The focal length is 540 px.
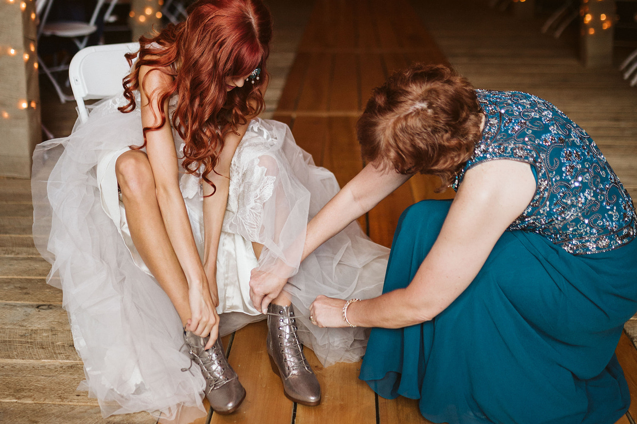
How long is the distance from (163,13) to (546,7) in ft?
17.3

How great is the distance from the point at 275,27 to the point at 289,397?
5807 millimetres

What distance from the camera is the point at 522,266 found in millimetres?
1241

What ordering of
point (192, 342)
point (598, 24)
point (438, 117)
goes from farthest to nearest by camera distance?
point (598, 24), point (192, 342), point (438, 117)

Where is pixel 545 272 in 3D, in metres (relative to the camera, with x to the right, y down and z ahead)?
(0.52, 0.14, 1.24)

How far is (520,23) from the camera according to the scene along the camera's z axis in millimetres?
6844

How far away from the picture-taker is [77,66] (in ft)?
5.82

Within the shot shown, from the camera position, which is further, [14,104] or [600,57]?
[600,57]

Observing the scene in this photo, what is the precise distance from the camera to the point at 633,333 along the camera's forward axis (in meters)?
1.68

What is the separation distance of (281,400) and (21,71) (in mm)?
2146

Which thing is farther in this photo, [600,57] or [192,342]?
[600,57]

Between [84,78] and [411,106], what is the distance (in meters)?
1.23

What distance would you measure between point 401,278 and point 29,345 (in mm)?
1108

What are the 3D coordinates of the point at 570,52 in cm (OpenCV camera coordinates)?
(245, -155, 527)

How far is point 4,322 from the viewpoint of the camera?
66.7 inches

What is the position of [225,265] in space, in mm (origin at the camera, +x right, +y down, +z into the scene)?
(-287, 166, 1682)

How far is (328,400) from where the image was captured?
1424 mm

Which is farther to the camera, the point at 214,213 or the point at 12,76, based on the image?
the point at 12,76

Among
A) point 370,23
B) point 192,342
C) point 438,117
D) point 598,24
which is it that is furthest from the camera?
point 370,23

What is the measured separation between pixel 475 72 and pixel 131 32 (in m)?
3.14

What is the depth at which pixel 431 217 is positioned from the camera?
134 centimetres

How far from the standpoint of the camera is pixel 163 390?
4.51 feet

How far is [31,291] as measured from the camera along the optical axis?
186 centimetres
